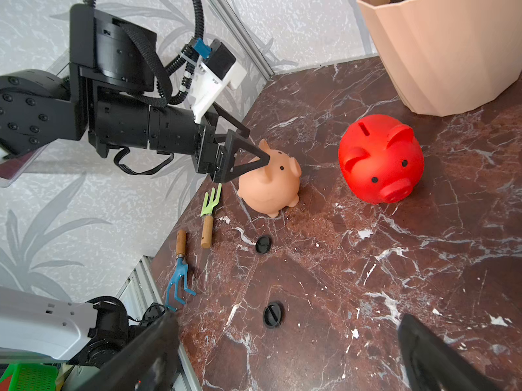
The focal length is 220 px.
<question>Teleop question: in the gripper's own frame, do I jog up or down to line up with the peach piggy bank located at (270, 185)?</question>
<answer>down</answer>
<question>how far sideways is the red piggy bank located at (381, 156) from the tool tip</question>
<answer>right: 11 cm</answer>
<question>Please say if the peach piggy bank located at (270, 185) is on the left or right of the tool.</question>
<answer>left</answer>
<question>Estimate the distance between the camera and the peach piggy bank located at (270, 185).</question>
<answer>38 cm</answer>
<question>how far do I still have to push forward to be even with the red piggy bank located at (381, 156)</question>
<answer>19 cm</answer>
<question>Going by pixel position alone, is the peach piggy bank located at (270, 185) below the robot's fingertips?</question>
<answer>no</answer>
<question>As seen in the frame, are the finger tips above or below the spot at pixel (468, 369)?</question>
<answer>above</answer>
